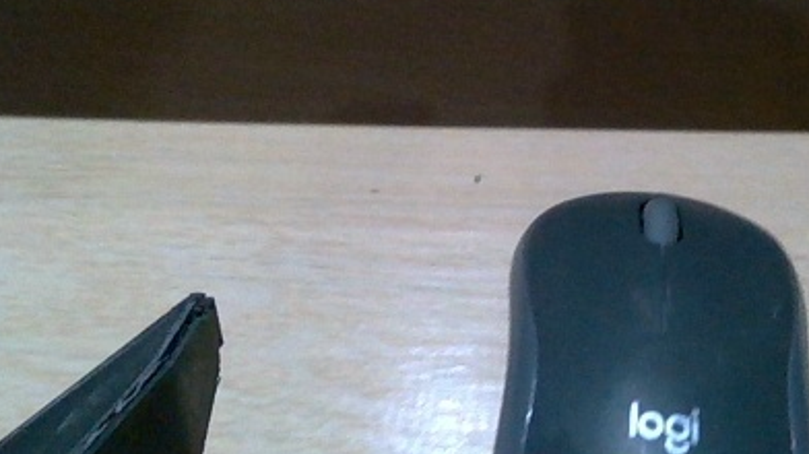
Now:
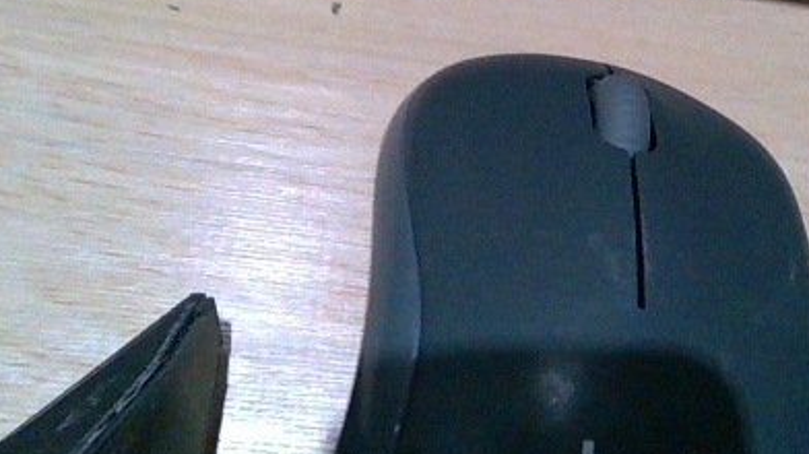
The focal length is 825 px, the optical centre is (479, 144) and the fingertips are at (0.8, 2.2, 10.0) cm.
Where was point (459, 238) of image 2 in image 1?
[557, 305]
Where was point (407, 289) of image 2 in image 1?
[529, 337]
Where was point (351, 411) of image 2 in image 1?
[502, 418]
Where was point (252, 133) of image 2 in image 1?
[432, 265]
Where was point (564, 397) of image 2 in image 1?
[620, 380]
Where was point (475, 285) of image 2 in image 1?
[567, 328]
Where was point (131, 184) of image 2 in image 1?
[361, 304]
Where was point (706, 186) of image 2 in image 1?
[717, 261]
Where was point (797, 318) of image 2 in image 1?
[780, 337]
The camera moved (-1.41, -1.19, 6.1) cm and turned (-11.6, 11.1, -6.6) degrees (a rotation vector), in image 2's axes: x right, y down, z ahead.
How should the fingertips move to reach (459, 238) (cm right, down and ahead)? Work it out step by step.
Same point in image 1: (557, 305)
Lens distortion: small
Without the rotation = (557, 305) rotated by (11.6, -11.1, 6.6) degrees = (387, 135)
Shift in y = 135 - 238 = -103 px
Pixels from centre = 135 - 144 = -9 px
Depth = (focal length × move down - pixels from centre × move ahead) / shift = (825 × (-1.19) - (-9) × 6.1) / (-103) = (-981.75 - (-54.9)) / (-103) = -926.85 / (-103) = 9.0 cm
Right of the camera = (x - centre x) × depth / focal length = (459 - 479) × 9.0 / 825 = -0.2 cm
Down from the camera = (y - centre y) × depth / focal length = (238 - 144) × 9.0 / 825 = 1.0 cm
Offset = (right, down, depth) - fingertips = (-0.2, 1.0, 9.0) - (0.8, 2.2, 10.0) = (-1.0, -1.2, -1.0) cm
Would closing now pinch that exact spot? maybe
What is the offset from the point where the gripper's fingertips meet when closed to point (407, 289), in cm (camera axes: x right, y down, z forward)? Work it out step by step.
Same point in image 1: (529, 337)
Lens distortion: small
Without the rotation = (529, 337) rotated by (11.6, -11.1, 6.6) degrees = (356, 163)
Shift in y = 163 - 289 = -126 px
Pixels from centre = 163 - 144 = 19 px
Depth = (focal length × move down - pixels from centre × move ahead) / shift = (825 × (-1.19) - 19 × 6.1) / (-126) = (-981.75 - 115.9) / (-126) = -1097.65 / (-126) = 8.7 cm
Right of the camera = (x - centre x) × depth / focal length = (407 - 479) × 8.7 / 825 = -0.8 cm
Down from the camera = (y - centre y) × depth / focal length = (289 - 144) × 8.7 / 825 = 1.5 cm
Offset = (right, down, depth) - fingertips = (-0.8, 1.5, 8.7) - (0.8, 2.2, 10.0) = (-1.6, -0.7, -1.3) cm
Would closing now pinch that exact spot? maybe
